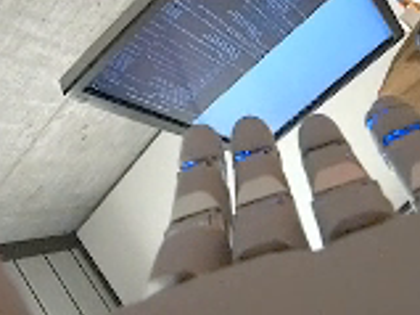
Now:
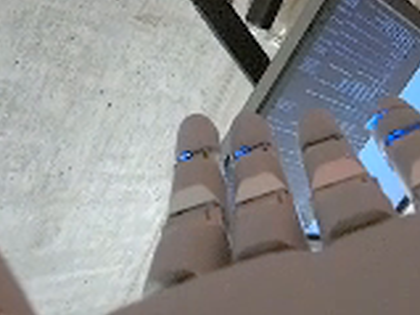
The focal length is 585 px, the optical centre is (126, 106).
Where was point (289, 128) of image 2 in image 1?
[198, 11]
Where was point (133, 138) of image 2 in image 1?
[57, 3]
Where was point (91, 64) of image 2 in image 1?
out of view
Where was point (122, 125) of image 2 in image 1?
out of view
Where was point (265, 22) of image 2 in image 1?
out of view
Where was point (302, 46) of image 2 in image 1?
out of view
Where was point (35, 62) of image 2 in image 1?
out of view
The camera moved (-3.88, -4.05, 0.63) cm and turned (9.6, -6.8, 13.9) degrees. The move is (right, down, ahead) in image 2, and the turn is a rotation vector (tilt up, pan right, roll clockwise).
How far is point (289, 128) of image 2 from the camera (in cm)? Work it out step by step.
Match in image 1: (198, 11)
Lens distortion: small, but non-square pixels can throw off triangulation
Estimated depth: about 72.1 cm
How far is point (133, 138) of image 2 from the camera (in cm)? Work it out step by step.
Match in image 1: (57, 3)
Lens distortion: small, but non-square pixels can throw off triangulation
Estimated depth: about 158.0 cm
